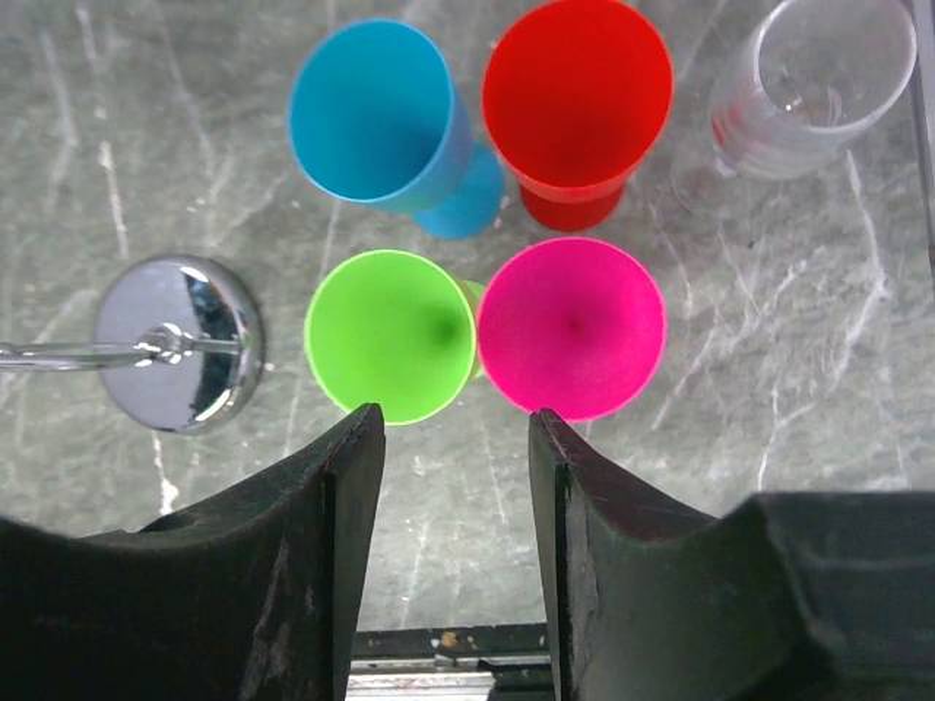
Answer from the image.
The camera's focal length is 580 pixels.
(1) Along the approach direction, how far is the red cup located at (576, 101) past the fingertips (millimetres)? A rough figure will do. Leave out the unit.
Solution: 221
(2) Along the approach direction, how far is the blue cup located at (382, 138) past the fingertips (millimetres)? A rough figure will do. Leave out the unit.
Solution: 228
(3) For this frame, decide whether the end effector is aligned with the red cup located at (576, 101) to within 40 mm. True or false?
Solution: false
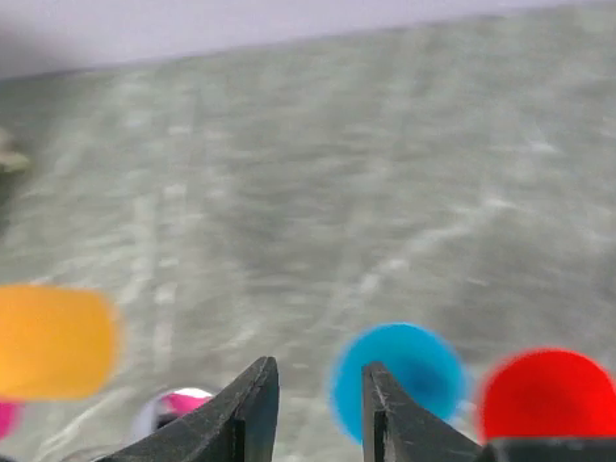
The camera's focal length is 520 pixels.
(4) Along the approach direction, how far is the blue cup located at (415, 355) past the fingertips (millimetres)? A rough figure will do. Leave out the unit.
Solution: 103
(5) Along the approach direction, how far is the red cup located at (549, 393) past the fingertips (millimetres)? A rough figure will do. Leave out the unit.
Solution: 82
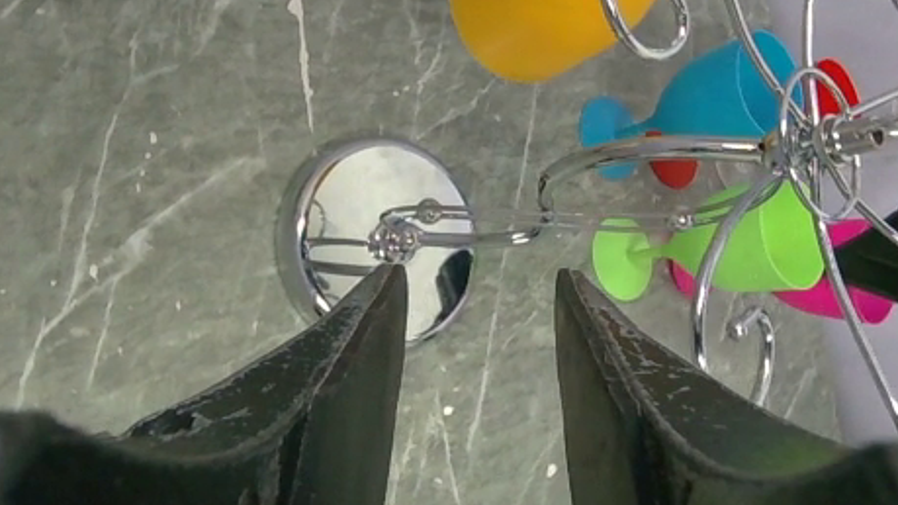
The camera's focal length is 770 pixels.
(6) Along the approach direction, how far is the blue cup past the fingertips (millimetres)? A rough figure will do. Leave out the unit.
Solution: 324
